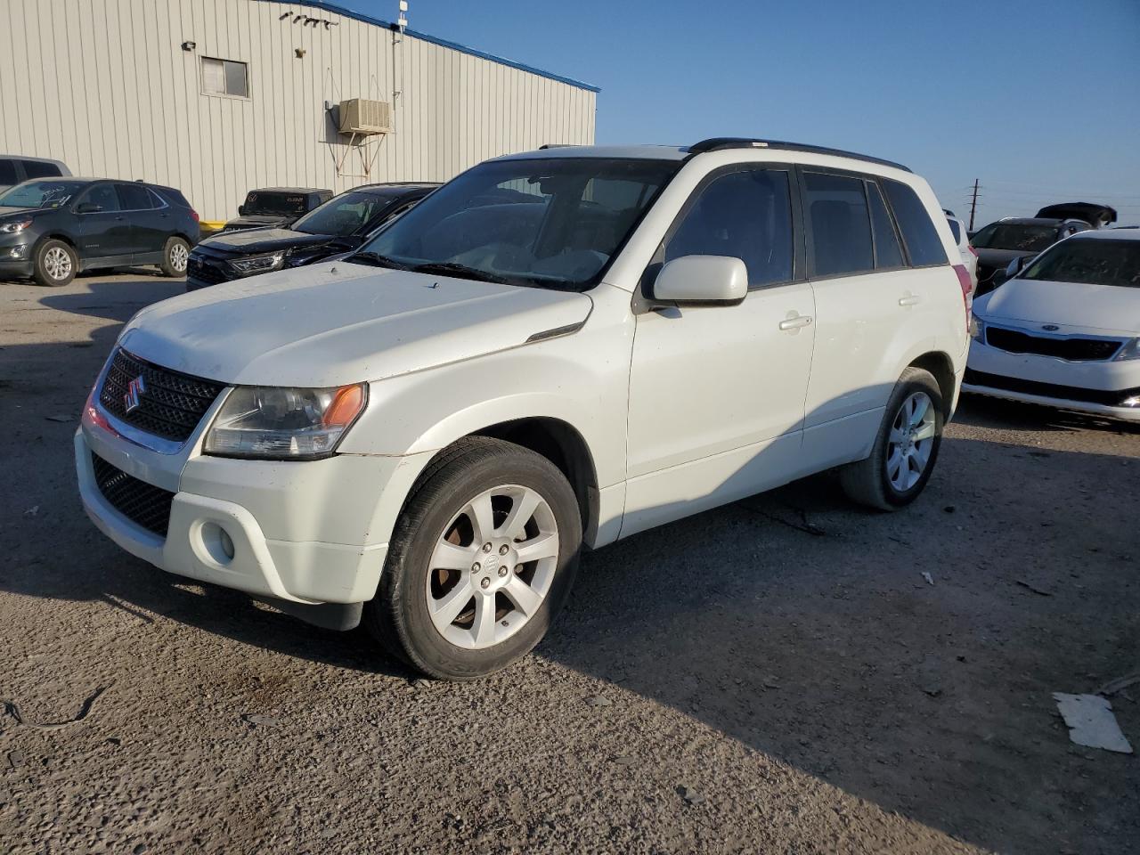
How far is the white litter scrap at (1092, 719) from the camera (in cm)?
330.9
